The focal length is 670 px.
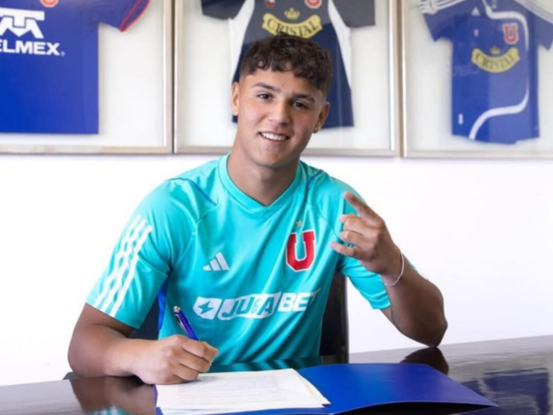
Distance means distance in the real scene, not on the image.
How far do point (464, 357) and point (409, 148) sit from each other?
4.50 ft

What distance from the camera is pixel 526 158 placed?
2653 mm

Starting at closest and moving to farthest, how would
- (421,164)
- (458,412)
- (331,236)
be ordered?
(458,412) → (331,236) → (421,164)

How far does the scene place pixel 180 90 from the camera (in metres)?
2.13

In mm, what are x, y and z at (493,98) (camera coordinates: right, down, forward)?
(833, -418, 2573)

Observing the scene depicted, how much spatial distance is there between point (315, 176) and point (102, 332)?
22.9 inches

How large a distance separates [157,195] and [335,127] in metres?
1.17

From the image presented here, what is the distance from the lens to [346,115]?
2.36 m

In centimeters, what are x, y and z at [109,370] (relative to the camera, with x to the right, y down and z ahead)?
(-26, 25, 103)

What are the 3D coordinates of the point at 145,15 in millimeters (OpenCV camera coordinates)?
(-412, -603, 2100)

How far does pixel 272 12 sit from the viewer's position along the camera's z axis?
7.38ft

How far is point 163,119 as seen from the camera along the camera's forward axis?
212cm

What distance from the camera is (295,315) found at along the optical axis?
52.3 inches

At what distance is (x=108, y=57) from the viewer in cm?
207

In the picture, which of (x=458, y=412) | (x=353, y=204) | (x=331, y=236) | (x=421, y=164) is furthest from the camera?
(x=421, y=164)

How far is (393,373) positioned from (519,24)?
2.02m

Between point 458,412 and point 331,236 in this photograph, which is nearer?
point 458,412

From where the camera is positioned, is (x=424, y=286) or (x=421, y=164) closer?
(x=424, y=286)

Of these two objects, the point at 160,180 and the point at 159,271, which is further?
the point at 160,180

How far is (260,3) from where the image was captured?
7.31ft

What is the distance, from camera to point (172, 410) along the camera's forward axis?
0.80 m

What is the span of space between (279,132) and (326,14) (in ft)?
3.68

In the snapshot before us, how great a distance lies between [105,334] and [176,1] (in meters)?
1.32
